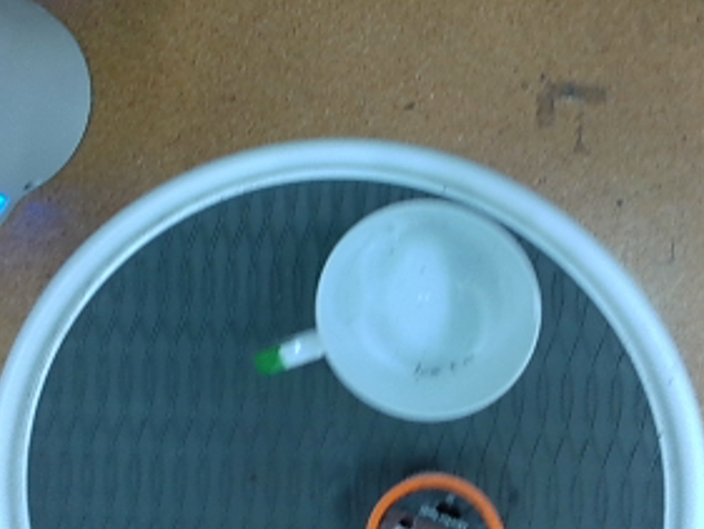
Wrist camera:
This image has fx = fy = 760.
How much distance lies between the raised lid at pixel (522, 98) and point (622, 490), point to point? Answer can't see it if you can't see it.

can't see it

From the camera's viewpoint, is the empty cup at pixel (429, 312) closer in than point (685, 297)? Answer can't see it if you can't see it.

Yep.

